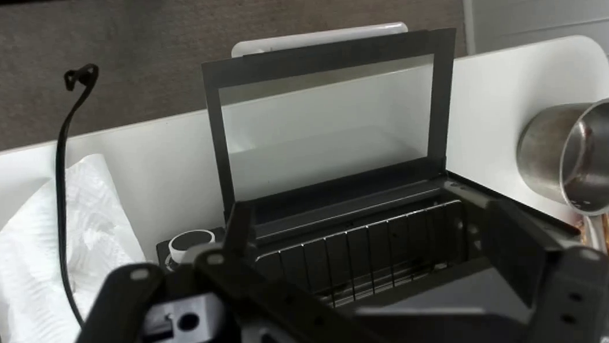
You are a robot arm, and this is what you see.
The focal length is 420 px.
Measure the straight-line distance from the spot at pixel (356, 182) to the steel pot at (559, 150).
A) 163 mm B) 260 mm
B
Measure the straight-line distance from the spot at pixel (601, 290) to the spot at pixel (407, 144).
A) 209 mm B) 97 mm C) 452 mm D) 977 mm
C
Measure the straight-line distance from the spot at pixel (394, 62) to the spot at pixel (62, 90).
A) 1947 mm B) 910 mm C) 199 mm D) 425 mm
B
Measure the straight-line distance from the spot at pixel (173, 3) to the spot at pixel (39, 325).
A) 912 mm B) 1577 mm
A
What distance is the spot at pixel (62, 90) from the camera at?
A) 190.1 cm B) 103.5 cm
B
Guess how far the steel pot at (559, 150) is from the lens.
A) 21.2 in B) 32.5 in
A
